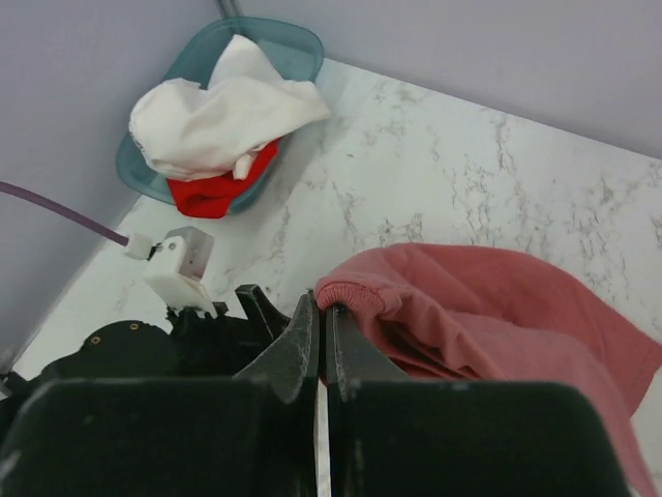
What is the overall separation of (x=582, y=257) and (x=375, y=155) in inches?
12.81

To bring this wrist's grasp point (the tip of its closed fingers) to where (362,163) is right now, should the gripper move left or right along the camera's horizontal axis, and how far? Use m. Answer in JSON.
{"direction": "right", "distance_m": 0.055}

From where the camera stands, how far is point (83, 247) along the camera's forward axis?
2.158ft

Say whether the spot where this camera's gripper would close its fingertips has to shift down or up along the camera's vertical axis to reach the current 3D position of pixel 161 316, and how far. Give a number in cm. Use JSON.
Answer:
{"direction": "down", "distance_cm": 7.7}

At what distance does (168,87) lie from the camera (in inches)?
22.29

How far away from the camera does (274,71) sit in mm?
652

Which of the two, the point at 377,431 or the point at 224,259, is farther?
the point at 224,259

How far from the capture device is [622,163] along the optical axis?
57.6cm

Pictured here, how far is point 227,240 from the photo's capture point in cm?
62.2

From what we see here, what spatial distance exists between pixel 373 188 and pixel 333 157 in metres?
0.09

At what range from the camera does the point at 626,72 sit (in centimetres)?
49.7

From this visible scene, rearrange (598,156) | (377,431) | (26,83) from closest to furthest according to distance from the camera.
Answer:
1. (377,431)
2. (26,83)
3. (598,156)

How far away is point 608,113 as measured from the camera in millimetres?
556

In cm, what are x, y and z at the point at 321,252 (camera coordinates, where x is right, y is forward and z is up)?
(-1.2, 59.2, -0.4)

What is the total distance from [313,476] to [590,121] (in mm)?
678

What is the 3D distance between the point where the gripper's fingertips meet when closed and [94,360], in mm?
158

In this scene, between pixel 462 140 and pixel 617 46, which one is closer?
pixel 617 46

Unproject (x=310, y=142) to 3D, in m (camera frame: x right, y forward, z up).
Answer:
(-0.030, 0.670, 0.177)

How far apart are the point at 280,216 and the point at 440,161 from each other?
0.26 m

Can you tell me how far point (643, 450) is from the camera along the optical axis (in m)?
0.44

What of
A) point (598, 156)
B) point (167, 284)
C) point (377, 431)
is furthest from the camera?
point (598, 156)

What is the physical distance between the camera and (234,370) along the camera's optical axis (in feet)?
1.06

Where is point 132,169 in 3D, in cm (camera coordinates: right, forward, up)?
(-30.4, 62.2, 12.4)

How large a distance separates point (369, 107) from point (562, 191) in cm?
32.5

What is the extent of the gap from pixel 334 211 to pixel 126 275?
33.8cm

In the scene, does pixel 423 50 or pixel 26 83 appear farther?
pixel 423 50

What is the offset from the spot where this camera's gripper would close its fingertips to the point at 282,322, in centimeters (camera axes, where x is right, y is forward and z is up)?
(-3.8, 20.2, -4.3)
